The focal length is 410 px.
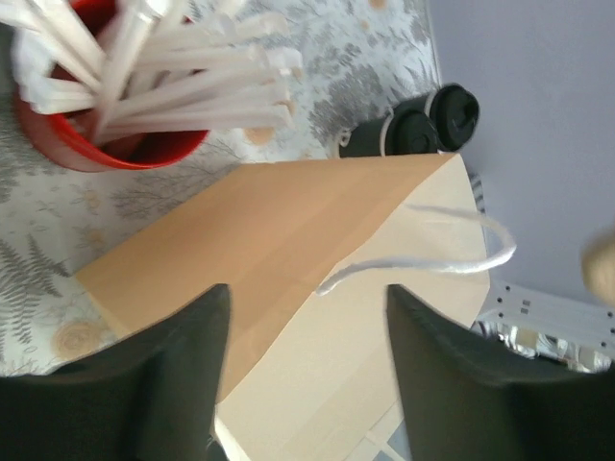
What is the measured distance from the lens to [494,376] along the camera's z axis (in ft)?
0.205

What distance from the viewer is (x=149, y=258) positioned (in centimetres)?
33.1

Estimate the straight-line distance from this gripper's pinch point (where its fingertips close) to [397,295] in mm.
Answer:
33

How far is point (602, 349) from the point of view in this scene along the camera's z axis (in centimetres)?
44.0

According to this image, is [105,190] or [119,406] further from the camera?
[105,190]

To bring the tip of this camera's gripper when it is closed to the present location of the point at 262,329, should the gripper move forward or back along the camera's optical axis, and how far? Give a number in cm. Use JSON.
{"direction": "forward", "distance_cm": 5.5}

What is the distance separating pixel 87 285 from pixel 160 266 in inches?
3.16

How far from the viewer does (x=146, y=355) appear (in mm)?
81

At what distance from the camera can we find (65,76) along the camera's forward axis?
0.784 ft

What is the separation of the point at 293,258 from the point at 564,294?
29.94 inches

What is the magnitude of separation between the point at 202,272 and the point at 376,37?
47.4 centimetres

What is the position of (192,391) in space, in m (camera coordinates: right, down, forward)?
(-0.027, 0.038, 0.098)

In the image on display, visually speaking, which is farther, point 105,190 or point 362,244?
point 105,190

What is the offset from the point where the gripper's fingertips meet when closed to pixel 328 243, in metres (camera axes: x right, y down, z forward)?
(0.011, -0.013, 0.100)

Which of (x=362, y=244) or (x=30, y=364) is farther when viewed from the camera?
(x=30, y=364)

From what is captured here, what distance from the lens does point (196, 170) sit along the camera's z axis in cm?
44.1

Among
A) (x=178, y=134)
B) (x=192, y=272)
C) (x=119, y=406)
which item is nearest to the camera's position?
(x=119, y=406)

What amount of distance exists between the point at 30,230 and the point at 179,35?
22.4 centimetres

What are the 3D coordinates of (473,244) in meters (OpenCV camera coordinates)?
(0.122, 0.010, 0.302)

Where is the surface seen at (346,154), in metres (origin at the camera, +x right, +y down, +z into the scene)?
(0.051, -0.099, 0.540)

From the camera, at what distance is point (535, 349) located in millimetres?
477

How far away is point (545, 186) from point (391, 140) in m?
0.423

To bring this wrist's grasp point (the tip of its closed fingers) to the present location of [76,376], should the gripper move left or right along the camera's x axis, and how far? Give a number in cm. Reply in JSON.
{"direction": "left", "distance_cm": 3.7}

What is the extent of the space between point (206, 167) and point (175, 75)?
0.563ft

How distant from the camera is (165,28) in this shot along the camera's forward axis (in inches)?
9.48

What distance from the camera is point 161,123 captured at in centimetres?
29.0

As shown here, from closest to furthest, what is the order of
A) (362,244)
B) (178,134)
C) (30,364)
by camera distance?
(362,244) < (178,134) < (30,364)
